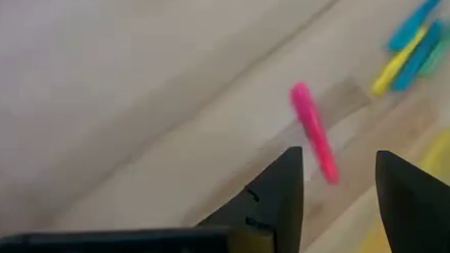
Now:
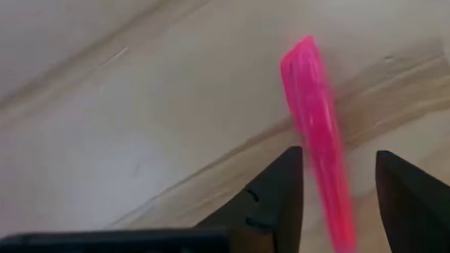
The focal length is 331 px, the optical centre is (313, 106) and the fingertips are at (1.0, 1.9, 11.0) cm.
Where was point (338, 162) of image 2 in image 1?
[322, 139]
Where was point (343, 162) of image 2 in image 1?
[324, 139]
